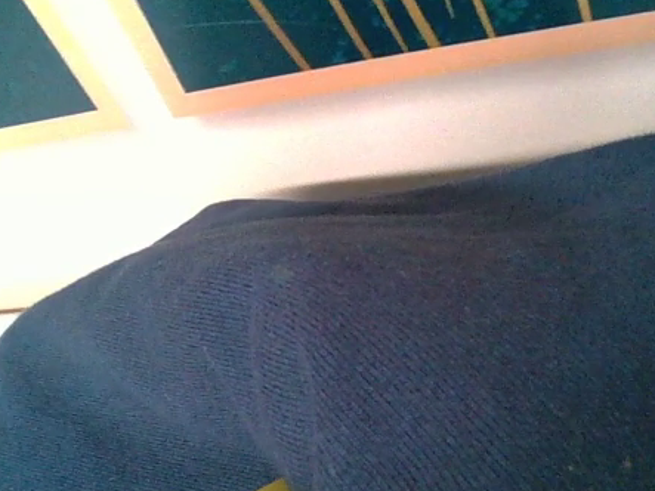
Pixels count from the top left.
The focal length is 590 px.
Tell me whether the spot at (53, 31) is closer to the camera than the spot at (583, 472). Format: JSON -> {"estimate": false}
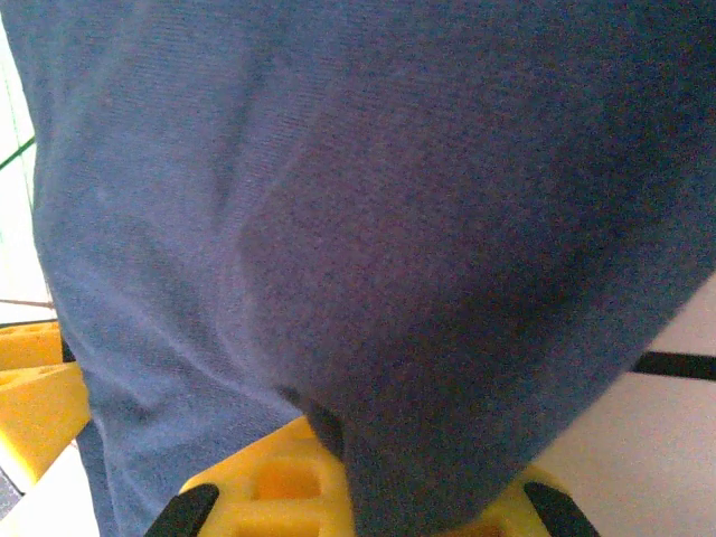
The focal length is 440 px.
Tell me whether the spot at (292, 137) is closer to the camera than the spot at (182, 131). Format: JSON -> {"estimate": true}
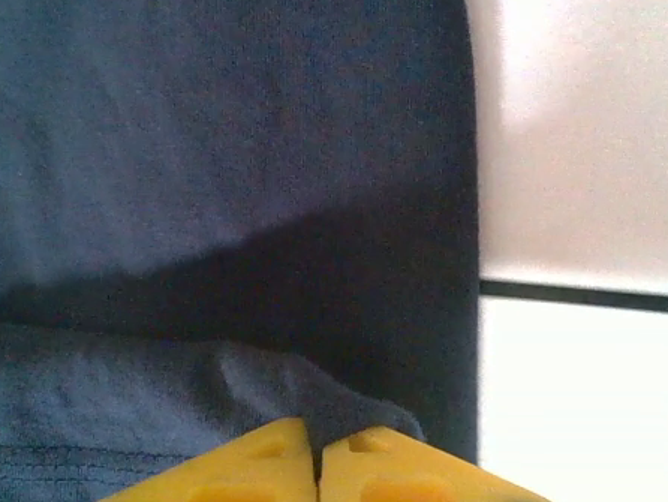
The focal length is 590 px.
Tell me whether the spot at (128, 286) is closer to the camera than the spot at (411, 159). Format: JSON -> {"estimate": false}
